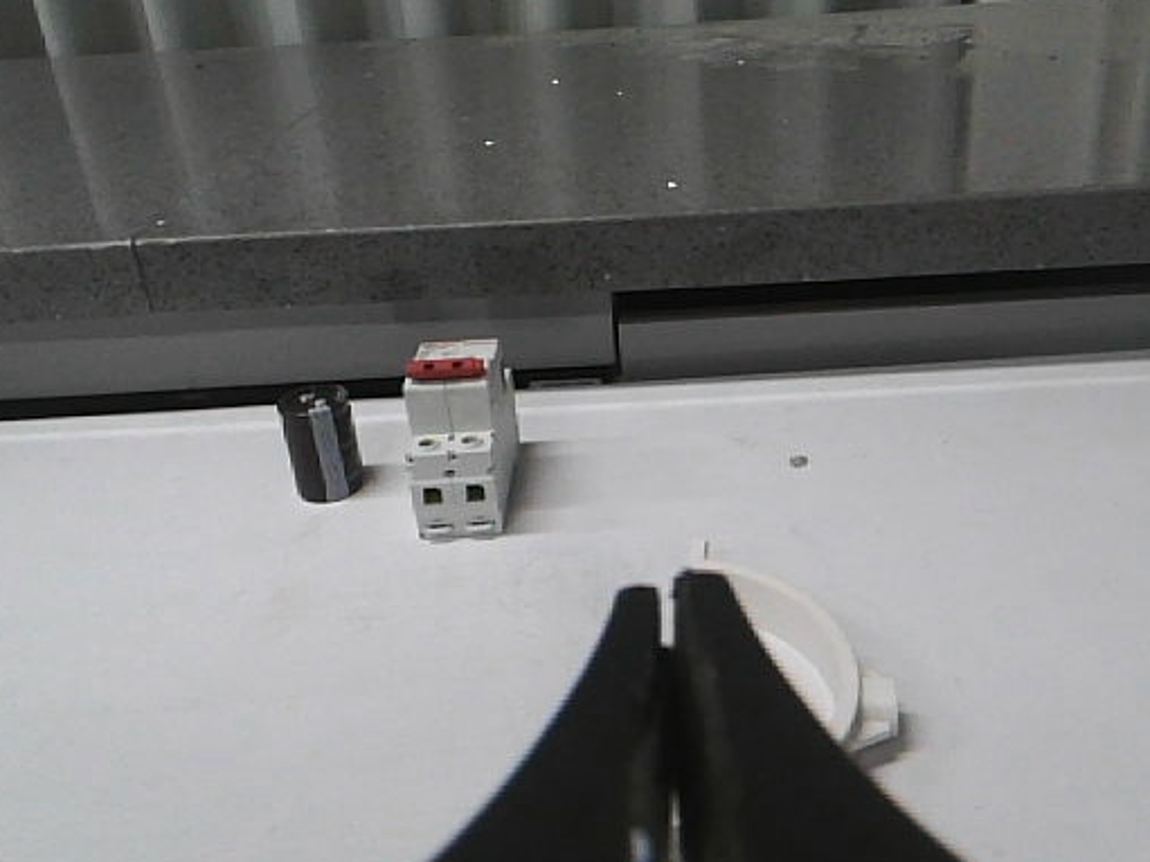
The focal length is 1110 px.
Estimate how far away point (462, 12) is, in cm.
108.6
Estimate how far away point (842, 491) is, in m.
0.478
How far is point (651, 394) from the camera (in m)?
0.567
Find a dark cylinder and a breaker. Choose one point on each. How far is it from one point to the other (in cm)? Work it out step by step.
Dark cylinder: at (316, 412), depth ≈ 47.2 cm
Breaker: at (460, 383), depth ≈ 44.8 cm
Difference in the image plane ≈ 6.7 cm
Depth difference = 47.2 - 44.8 = 2.4 cm
Straight-line distance = sqrt(difference in the image plane^2 + depth difference^2) = sqrt(6.7^2 + 2.4^2) = 7.1 cm
